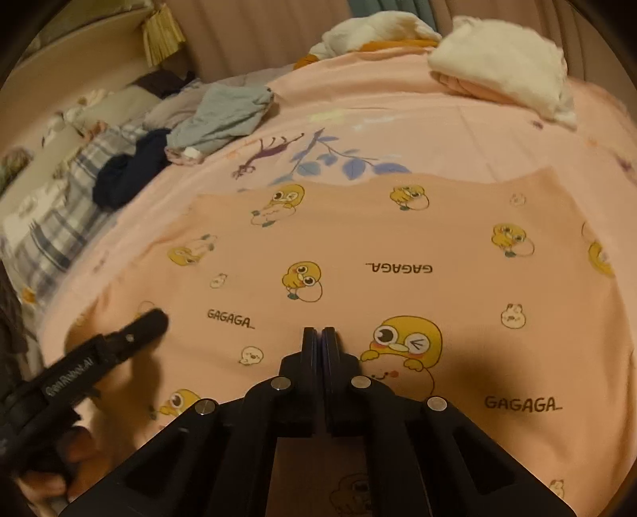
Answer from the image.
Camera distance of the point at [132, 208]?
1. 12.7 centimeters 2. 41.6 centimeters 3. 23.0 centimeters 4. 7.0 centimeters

2

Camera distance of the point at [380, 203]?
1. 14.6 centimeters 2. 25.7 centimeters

1

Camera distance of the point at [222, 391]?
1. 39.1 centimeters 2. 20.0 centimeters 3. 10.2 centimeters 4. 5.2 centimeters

3

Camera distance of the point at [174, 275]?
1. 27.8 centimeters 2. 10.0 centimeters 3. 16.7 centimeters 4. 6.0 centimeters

3

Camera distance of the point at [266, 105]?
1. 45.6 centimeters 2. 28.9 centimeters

1

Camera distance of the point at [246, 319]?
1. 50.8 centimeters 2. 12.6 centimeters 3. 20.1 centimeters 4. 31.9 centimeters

2

